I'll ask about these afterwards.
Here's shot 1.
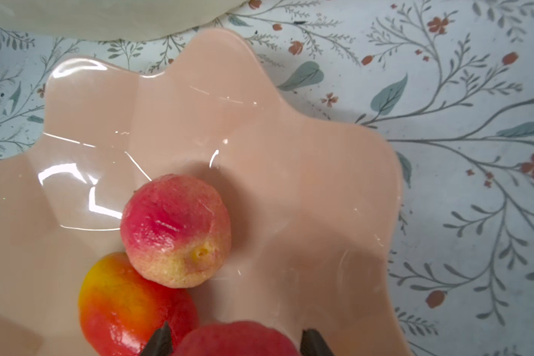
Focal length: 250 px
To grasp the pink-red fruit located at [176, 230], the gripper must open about 5.7 cm.
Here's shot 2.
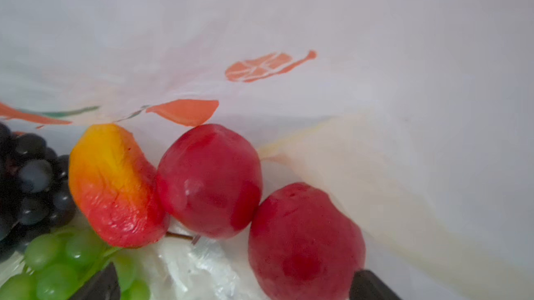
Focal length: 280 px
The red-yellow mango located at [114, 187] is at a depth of 15.5 cm.
